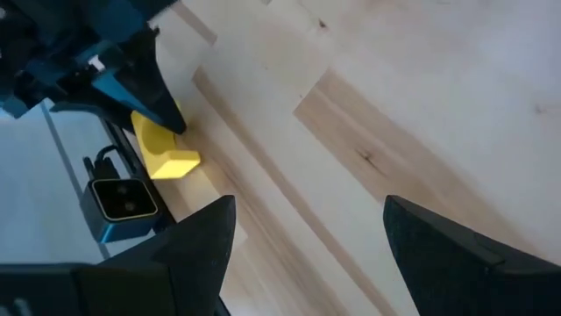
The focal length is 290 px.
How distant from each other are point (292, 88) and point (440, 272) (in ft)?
0.498

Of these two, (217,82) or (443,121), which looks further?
(217,82)

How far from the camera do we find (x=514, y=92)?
13.5cm

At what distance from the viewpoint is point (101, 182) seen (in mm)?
231

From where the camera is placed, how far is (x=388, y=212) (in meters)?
0.102

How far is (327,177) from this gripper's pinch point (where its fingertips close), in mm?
75

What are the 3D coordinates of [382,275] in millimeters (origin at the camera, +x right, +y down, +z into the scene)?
(56, 66, 162)

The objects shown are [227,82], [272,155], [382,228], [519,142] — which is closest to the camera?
[519,142]

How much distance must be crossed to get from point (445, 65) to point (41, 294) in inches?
6.99

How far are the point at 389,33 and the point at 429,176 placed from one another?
3.39 inches

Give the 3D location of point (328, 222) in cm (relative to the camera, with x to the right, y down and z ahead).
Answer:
(2.8, 3.9, 18.0)

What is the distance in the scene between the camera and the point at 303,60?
0.637ft

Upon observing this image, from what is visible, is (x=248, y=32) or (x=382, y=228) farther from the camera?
(x=248, y=32)

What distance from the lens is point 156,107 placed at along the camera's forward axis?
21.0 cm

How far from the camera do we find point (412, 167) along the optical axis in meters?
0.157

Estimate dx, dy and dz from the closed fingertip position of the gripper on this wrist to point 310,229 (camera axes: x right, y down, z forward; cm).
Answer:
(0.7, 2.7, 7.7)

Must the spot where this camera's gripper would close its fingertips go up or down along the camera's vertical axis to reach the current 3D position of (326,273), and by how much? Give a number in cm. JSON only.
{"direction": "down", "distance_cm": 5.3}

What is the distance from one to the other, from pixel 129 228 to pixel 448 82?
0.244 metres

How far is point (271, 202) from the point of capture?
20.2 centimetres

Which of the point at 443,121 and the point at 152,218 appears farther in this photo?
the point at 152,218

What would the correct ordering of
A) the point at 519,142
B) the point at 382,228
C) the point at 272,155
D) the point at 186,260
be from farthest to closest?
the point at 272,155, the point at 382,228, the point at 519,142, the point at 186,260

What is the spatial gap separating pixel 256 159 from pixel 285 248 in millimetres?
67

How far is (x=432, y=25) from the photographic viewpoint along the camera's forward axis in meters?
0.154

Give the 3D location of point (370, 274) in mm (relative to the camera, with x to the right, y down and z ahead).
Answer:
(50, 67, 166)

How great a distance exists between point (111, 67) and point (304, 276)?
182 millimetres

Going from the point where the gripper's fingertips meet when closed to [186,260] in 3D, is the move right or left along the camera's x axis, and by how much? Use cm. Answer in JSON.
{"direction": "left", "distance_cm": 3.4}

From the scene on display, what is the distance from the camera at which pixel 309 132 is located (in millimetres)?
189
